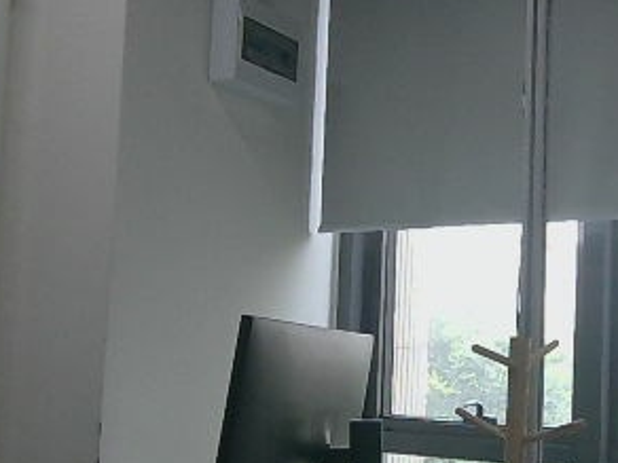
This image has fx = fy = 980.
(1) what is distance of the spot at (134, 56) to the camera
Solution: Around 242.3 cm.
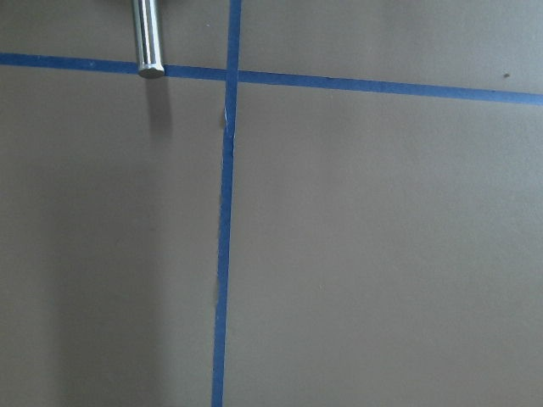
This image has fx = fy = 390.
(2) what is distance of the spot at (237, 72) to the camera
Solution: Around 34.1 cm.
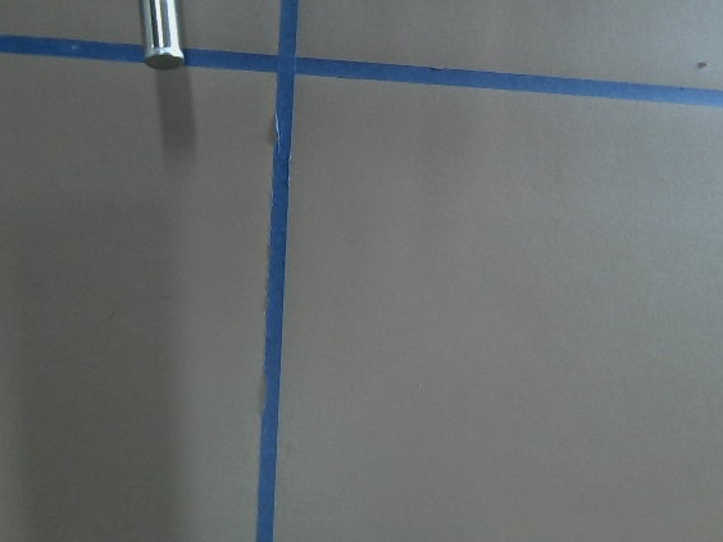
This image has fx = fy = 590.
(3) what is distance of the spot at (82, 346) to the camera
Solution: Around 33.3 cm.
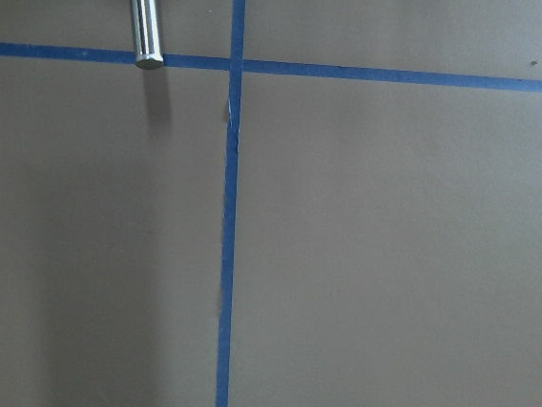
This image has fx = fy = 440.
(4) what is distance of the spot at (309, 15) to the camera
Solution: Around 35.5 cm.
